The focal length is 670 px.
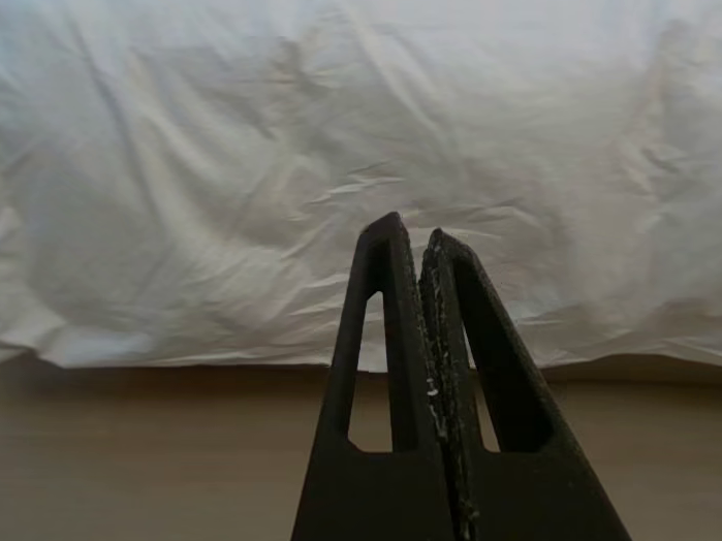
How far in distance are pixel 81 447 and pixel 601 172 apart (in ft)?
2.506

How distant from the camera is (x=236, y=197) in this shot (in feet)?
2.101

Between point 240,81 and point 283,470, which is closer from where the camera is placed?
point 240,81

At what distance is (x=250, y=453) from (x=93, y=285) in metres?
0.341

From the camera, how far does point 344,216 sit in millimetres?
646

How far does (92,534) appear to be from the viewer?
0.840 meters

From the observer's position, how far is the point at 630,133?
57.8cm

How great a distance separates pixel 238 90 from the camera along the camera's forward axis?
609 millimetres

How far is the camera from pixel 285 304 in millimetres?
688

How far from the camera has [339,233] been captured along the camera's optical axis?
655 mm

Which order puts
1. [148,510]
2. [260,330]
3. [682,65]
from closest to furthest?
[682,65]
[260,330]
[148,510]

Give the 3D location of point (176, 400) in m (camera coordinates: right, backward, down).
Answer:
(-0.268, -0.982, 0.189)

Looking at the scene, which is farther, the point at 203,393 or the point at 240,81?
the point at 203,393

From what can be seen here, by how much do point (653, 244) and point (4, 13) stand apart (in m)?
0.635

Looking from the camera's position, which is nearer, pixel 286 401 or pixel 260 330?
pixel 260 330

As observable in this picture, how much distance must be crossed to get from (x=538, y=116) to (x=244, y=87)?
260mm

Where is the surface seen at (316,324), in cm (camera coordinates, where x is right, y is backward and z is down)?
(-4.6, -70.6, 5.7)

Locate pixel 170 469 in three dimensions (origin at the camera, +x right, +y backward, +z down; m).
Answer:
(-0.254, -0.901, 0.266)

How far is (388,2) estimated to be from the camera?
59.4cm

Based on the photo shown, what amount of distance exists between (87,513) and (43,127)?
19.69 inches

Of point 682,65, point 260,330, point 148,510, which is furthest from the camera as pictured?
point 148,510

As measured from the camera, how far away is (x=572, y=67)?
567 mm

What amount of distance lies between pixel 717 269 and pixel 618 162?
0.481 feet
